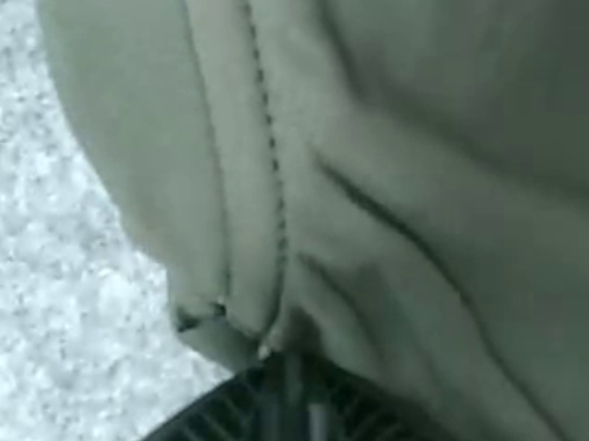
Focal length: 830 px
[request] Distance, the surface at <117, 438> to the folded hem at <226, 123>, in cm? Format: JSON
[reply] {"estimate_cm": 5.5}
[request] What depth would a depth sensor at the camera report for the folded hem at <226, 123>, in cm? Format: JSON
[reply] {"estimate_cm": 12.1}
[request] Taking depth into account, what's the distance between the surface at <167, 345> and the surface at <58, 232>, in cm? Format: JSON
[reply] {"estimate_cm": 2.5}
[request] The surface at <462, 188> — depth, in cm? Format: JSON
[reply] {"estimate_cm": 11.8}
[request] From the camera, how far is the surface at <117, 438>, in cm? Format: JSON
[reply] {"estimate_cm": 13.7}
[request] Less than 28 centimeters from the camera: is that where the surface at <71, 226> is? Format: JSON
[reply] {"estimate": true}
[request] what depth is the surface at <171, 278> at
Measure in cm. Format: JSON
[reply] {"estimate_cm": 12.9}
